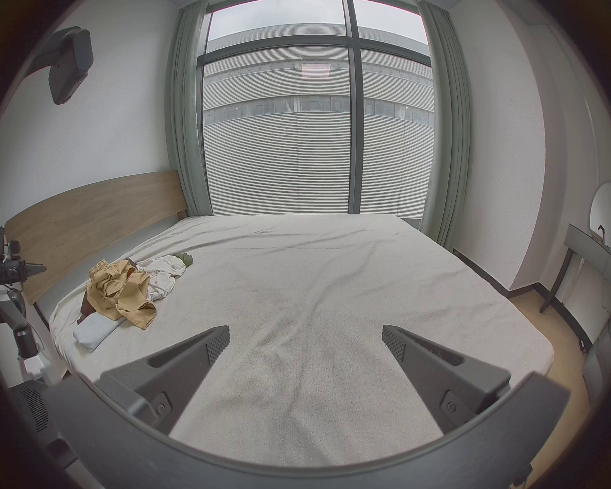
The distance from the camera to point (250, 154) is 133.0 cm.
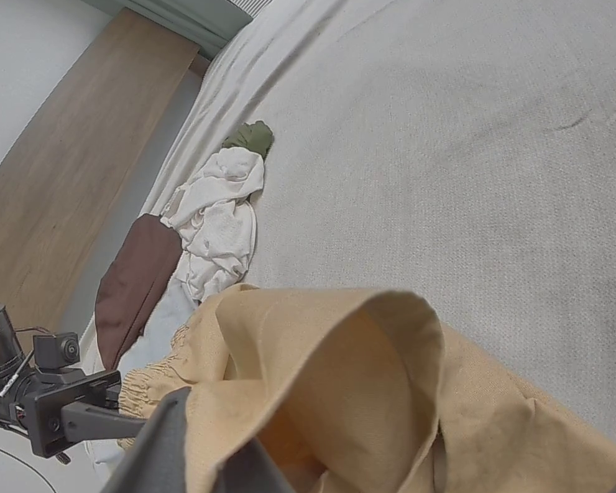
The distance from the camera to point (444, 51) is 29.5 cm.
